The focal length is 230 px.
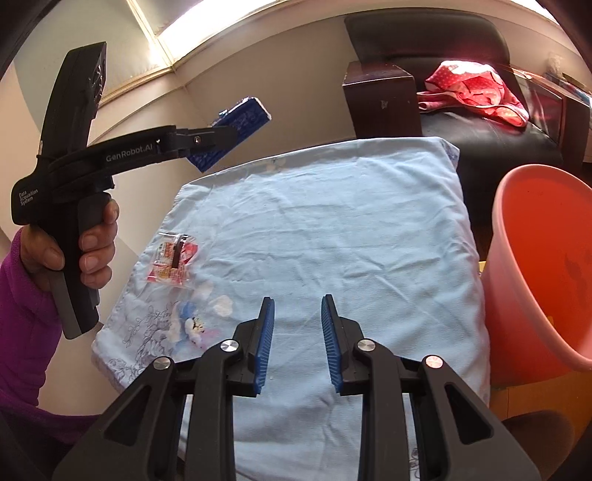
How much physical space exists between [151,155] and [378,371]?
14.3 centimetres

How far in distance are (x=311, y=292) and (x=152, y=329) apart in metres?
0.223

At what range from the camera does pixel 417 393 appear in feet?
0.202

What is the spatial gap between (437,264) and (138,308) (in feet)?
1.300

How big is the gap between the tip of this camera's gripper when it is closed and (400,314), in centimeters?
8.7

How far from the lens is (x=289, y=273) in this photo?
0.767 feet

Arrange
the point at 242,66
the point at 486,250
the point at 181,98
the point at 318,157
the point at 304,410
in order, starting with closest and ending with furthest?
1. the point at 304,410
2. the point at 318,157
3. the point at 486,250
4. the point at 242,66
5. the point at 181,98

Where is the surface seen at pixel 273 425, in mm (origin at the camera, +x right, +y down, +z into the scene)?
(-18, 137, 132)

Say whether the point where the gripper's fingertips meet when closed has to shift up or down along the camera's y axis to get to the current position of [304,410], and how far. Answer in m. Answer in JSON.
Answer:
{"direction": "down", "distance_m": 0.085}

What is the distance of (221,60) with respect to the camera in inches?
36.02

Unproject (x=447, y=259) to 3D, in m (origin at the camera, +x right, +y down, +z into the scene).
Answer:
(0.129, 0.013, 0.166)

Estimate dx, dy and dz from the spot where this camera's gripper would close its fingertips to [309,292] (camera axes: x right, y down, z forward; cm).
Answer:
(1.1, 0.8, 7.9)

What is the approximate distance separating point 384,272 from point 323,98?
3.988 feet

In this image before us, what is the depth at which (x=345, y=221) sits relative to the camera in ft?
0.823

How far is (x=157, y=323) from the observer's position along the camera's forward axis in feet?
0.813

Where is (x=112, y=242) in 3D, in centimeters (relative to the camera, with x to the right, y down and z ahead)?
(-14.8, -0.1, 13.9)

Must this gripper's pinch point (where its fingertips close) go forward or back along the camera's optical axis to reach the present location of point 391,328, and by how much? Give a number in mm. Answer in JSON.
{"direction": "forward", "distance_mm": 26}

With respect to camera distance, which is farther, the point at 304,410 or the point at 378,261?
the point at 378,261

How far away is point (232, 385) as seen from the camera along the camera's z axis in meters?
0.064

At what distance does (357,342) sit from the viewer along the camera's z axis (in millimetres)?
81

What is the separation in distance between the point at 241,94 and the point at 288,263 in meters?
1.270

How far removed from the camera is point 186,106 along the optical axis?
3.604 ft

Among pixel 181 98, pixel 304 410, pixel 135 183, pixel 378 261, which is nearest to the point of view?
pixel 304 410

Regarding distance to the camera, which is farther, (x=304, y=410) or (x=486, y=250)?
(x=486, y=250)

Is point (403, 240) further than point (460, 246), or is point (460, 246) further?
point (403, 240)

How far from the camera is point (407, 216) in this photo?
0.220 m

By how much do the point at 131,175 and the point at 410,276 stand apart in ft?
3.726
